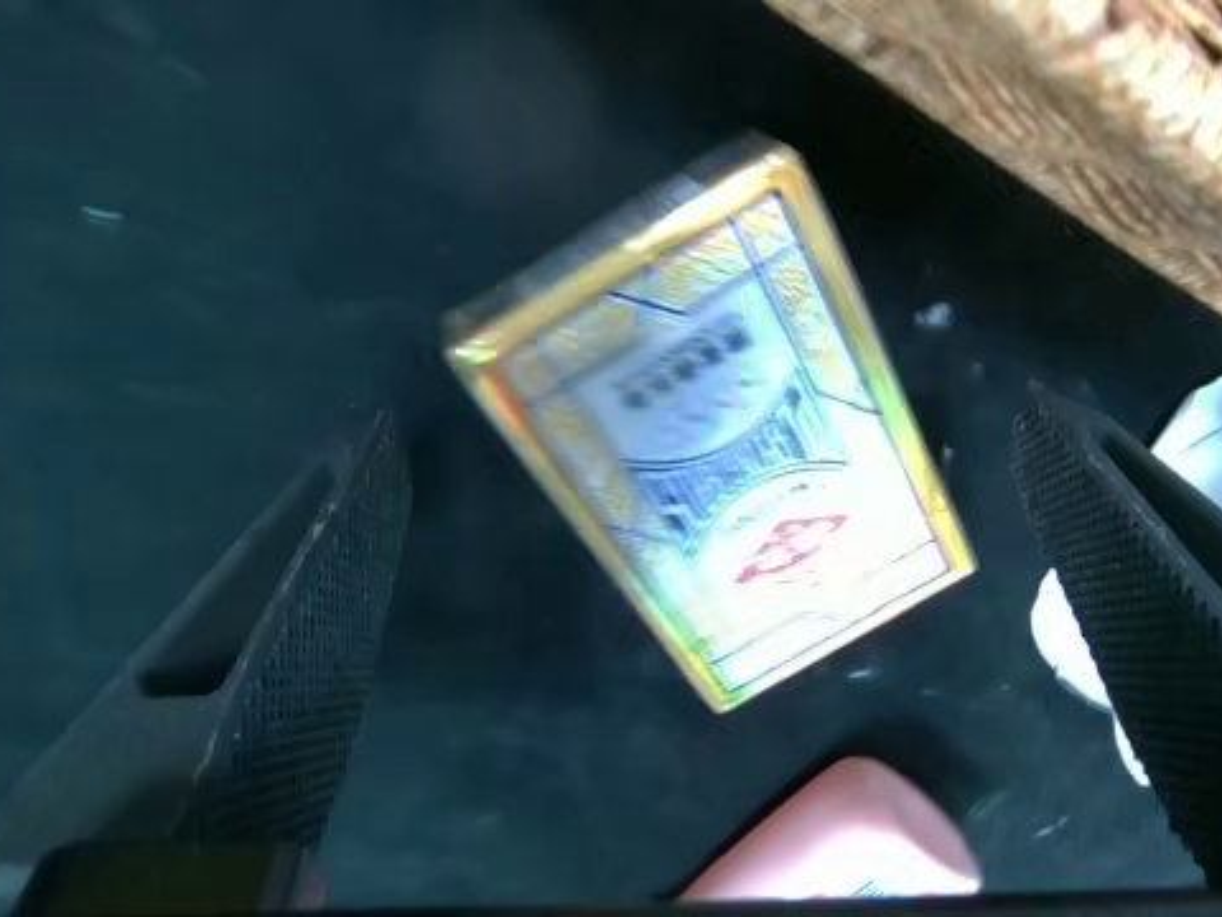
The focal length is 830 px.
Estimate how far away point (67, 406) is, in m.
0.136
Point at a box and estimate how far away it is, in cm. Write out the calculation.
Pixel: (673, 368)
Edge pixels: (573, 526), (876, 342)
Apparent size = √((876 - 573)² + (526 - 342)²) = 354 px
True size ≈ 6.0 cm
Depth = focal length · true size / apparent size = 830 · 6.0 / 354 = 14.1 cm
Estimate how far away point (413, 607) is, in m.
0.166
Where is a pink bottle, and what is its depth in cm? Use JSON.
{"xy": [859, 839], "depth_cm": 18.9}
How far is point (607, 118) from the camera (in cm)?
13.2
